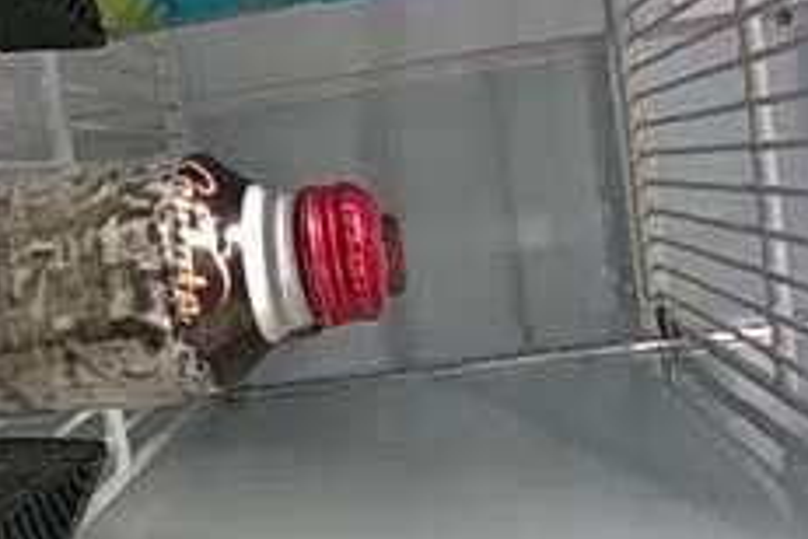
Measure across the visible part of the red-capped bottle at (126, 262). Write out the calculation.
Real span ≈ 6.3 cm
Opposite edges: (120, 163), (137, 407)
Span in pixels = √((137 - 120)² + (407 - 163)²) = 245 px
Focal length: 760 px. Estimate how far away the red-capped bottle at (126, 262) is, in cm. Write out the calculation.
Depth = focal length × real span / span in pixels = 760 × 6.3 / 245 = 19.5 cm
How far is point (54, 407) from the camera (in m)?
0.20
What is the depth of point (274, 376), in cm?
49.7
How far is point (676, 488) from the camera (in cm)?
26.9
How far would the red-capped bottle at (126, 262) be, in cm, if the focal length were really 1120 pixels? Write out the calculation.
Depth = focal length × real span / span in pixels = 1120 × 6.3 / 245 = 28.8 cm
